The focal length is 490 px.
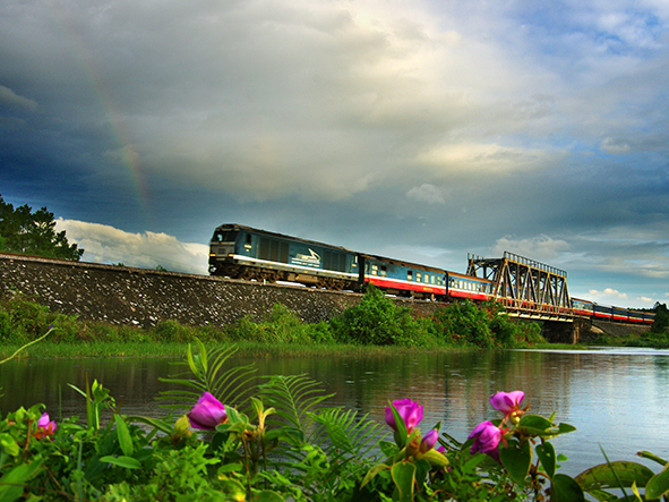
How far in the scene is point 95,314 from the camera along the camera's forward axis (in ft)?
54.7

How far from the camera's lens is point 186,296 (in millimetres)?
20082

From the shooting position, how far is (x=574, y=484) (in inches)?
43.0

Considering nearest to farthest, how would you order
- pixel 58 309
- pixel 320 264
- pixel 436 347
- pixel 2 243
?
pixel 58 309 < pixel 436 347 < pixel 320 264 < pixel 2 243

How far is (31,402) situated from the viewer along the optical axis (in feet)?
17.7

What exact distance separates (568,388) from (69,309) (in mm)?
14829

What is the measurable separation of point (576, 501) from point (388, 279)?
108ft

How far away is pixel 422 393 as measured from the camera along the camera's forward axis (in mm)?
7192

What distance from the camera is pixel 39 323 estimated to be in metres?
14.2

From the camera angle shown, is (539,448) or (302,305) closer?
(539,448)

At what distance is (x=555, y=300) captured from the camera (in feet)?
204

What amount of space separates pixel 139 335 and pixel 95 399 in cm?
1559

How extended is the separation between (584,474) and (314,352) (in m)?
15.1

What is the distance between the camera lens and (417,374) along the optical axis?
10.4m

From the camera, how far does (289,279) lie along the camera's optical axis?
27.6m

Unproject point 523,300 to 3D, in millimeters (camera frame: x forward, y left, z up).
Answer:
(51903, -19993, -5287)

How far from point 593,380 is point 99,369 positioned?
9.77 meters

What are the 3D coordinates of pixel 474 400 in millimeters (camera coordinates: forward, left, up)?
(6594, -1883, -2005)

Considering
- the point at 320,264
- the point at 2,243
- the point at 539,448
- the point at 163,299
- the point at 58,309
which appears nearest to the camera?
the point at 539,448

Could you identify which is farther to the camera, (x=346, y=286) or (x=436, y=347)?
(x=346, y=286)

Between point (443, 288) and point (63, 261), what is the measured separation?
28.1m

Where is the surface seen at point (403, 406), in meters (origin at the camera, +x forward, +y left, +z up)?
(1.15, -0.16, -0.36)

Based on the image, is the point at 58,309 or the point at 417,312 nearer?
the point at 58,309
